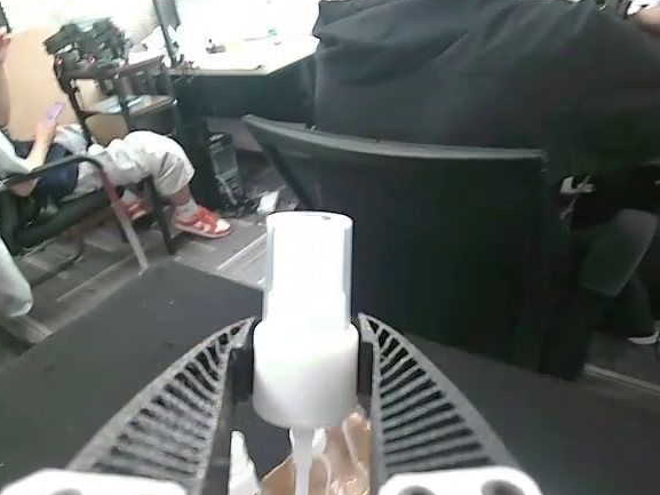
**Tell me the distance from the viewpoint to the office chair seen at x=446, y=231.
1: 0.3 m
2: 0.6 m
3: 1.4 m
4: 3.0 m**
2

**How far away does point x=452, y=57 sit from the point where this was shot?
1: 0.6 m
2: 1.2 m**
1

**How far is it from point x=452, y=57 over to the office chair seen at x=446, y=231?
1: 0.2 m
2: 0.3 m**
1

